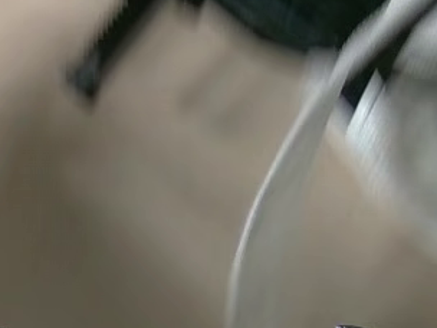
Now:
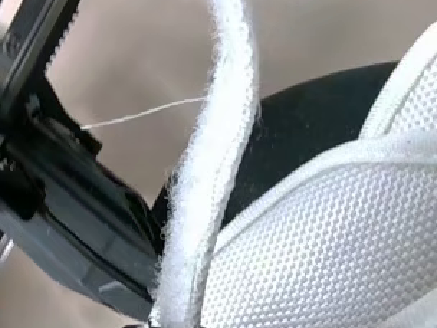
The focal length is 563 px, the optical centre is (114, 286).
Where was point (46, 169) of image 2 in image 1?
out of view
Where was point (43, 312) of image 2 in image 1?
[155, 138]
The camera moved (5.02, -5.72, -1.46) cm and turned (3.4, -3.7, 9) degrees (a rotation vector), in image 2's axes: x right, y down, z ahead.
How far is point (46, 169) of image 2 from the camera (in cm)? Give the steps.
Match in image 1: out of view, so can't triangulate
Depth ≈ 16.3 cm
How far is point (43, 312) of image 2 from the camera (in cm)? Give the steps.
Match in image 1: (155, 138)
Lens distortion: small
Corrected for the turn = (155, 138) rotated by (-3.4, 3.7, -9) degrees = (170, 165)
Shift in y = 165 - 312 = -147 px
Pixels from centre = 165 - 286 = -121 px
Depth = (focal length · move down - pixels from centre · move ahead) / shift = (563 · (-5.72) - (-121) · (-1.46)) / (-147) = (-3220.36 - 176.66) / (-147) = -3397.02 / (-147) = 23.1 cm
